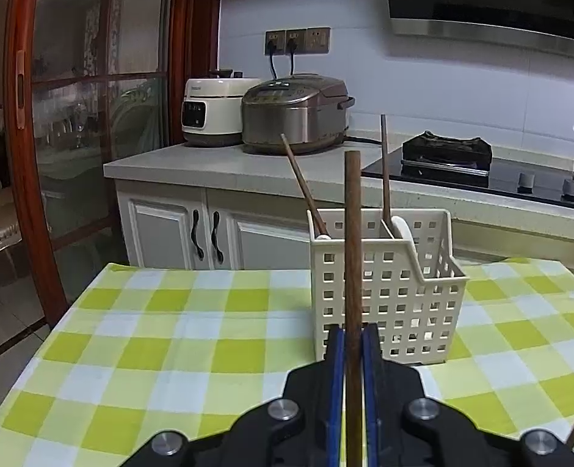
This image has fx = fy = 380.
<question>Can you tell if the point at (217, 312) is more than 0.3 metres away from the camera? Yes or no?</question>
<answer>yes</answer>
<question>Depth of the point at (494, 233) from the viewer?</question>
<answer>Approximately 0.607 metres.</answer>
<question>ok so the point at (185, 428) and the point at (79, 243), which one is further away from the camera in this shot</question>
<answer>the point at (79, 243)</answer>
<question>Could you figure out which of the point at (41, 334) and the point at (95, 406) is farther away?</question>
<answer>I think the point at (41, 334).</answer>
